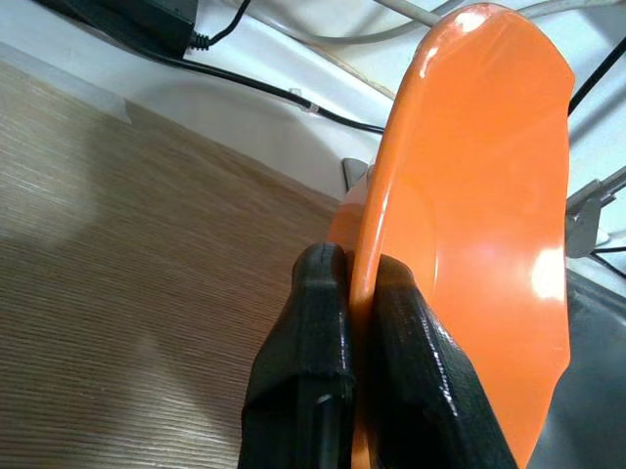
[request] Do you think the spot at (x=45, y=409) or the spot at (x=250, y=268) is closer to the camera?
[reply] The spot at (x=45, y=409)
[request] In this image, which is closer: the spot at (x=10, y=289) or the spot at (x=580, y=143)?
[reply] The spot at (x=10, y=289)
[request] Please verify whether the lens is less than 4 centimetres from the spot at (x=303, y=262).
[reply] No
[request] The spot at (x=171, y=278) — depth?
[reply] Approximately 16.7 centimetres
